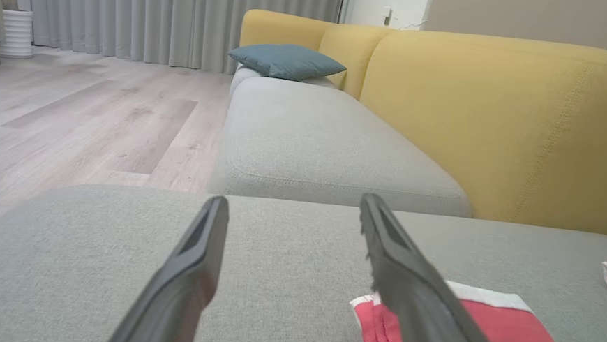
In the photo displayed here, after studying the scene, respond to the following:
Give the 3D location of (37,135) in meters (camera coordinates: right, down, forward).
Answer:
(-1.122, -0.150, 1.379)

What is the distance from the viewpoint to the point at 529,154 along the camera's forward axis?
27.13 inches

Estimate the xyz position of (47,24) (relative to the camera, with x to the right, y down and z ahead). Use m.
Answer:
(-2.478, -1.423, 3.168)

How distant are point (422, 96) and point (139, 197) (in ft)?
3.071

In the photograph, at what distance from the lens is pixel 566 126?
2.112 feet

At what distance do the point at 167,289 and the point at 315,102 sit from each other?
1194mm

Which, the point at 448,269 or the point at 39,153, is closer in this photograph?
the point at 448,269

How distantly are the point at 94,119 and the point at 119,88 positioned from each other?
708mm

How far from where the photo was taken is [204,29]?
341.2cm

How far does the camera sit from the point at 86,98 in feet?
6.466

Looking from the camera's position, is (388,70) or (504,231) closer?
(504,231)

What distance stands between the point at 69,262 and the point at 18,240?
0.244 ft

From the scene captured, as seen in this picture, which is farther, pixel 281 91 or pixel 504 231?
pixel 281 91

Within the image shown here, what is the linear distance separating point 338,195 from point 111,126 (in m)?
1.406

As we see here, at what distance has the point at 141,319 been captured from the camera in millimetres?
64

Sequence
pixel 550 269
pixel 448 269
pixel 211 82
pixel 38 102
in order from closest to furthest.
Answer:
pixel 448 269, pixel 550 269, pixel 38 102, pixel 211 82

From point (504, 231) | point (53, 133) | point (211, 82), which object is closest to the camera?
point (504, 231)

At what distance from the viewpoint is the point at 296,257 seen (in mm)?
361

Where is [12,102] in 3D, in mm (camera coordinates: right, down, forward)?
(-1496, -352, 1670)

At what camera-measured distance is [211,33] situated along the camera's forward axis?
3.433 meters

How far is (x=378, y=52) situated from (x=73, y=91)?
183.0cm

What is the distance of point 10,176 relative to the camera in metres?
1.071

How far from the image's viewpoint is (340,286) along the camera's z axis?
0.332 metres
